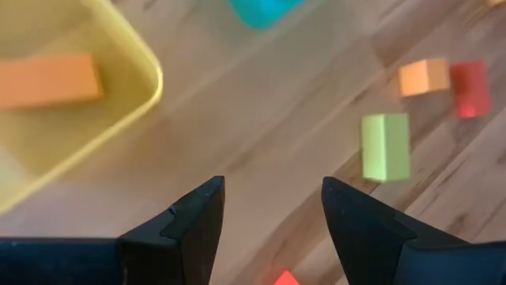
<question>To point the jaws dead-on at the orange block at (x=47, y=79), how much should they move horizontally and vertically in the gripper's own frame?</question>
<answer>Left by 147 mm and up by 39 mm</answer>
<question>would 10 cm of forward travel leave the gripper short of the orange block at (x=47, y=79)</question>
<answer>No</answer>
